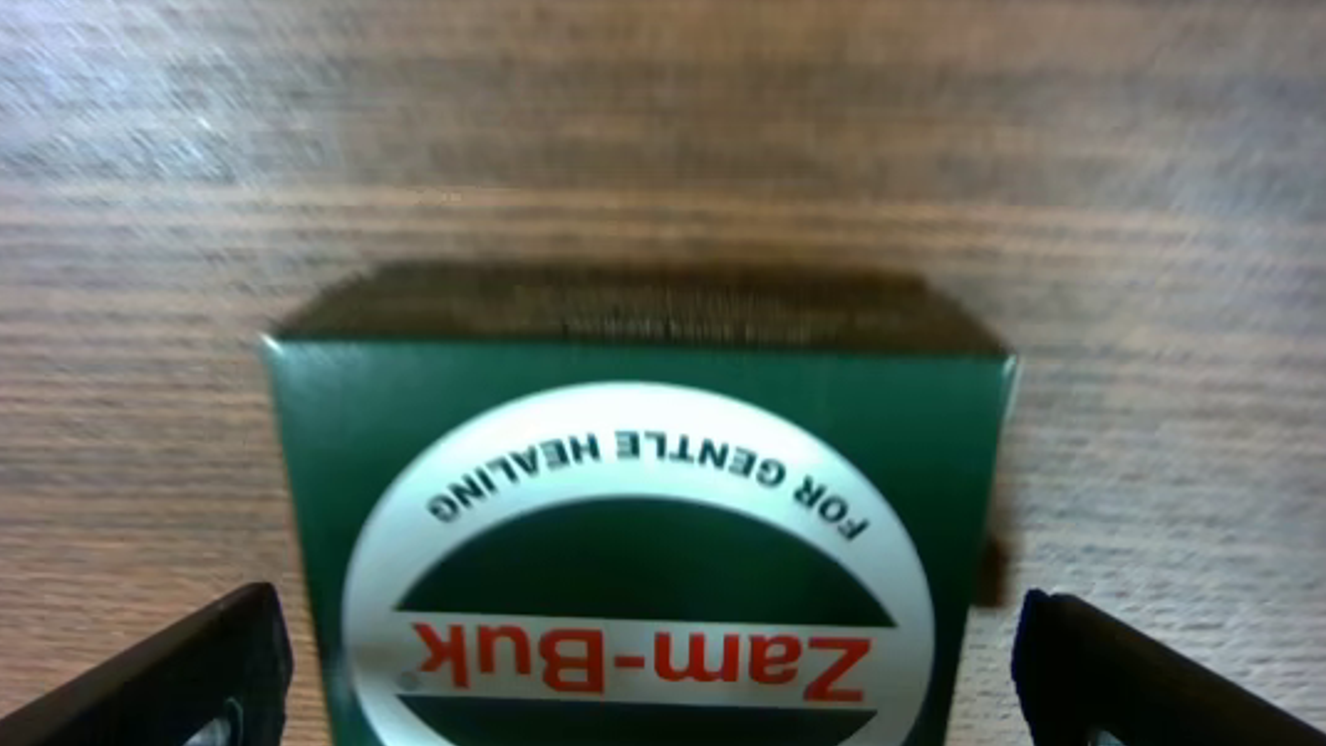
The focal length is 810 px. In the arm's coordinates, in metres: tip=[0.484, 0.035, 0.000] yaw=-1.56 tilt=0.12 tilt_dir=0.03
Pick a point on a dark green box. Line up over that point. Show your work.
Dark green box: at (643, 467)
Spot straight below the gripper: (670, 626)
Gap right in the image: about -0.002 m
Gap up in the image: about 0.029 m
Image right, in the arm's axes = (cos(yaw), sin(yaw)) = (cos(-1.56), sin(-1.56)) = (0.011, -1.000)
Image up, in the arm's axes = (-sin(yaw), cos(yaw)) = (1.000, 0.011)
Move = gap right * image right + gap up * image up = -0.002 * (0.011, -1.000) + 0.029 * (1.000, 0.011) = (0.029, 0.002) m
New position = tip + move = (0.484, 0.035) + (0.029, 0.002) = (0.513, 0.037) m
Length of the move = sqrt(0.029^2 + 0.002^2) = 0.029 m
Lined up before the move (within 0.02 m)? 0.029 >= 0.02, so no
